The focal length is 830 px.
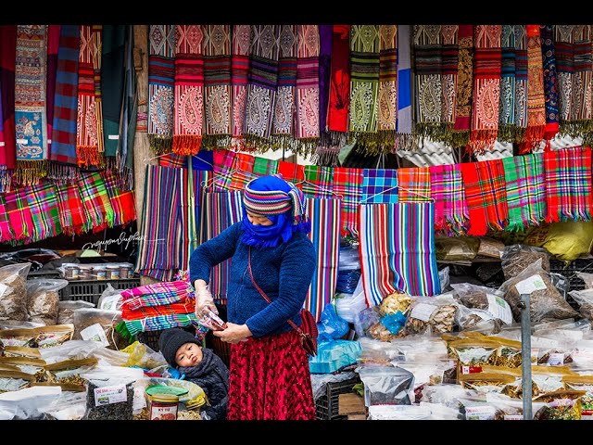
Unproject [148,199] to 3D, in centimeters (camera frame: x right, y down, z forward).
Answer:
(-97, -15, 544)

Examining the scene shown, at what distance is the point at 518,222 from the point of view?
233 inches

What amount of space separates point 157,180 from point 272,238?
2.09 metres

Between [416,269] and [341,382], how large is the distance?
1.24 metres

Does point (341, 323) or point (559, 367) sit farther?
point (341, 323)

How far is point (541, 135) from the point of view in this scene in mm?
5754

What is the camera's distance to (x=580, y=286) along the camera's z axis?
19.9 ft

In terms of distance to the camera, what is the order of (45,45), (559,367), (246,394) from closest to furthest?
1. (246,394)
2. (559,367)
3. (45,45)

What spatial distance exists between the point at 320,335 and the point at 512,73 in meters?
2.20

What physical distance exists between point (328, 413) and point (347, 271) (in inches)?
49.0

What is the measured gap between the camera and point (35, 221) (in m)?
5.49

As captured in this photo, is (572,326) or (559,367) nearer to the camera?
(559,367)

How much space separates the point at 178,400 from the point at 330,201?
212cm

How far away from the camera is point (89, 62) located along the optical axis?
534 cm

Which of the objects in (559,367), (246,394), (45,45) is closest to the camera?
(246,394)

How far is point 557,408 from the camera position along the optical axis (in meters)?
4.14

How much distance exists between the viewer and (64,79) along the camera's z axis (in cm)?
530

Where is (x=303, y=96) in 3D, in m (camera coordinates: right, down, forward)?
(0.05, -0.83, 5.50)

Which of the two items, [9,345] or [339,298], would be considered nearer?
[9,345]

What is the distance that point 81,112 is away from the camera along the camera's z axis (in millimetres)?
5320

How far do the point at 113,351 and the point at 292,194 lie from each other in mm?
1821

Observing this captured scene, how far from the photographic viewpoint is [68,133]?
5312 millimetres

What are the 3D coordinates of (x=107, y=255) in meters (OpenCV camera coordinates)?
(-1.37, 0.24, 5.97)
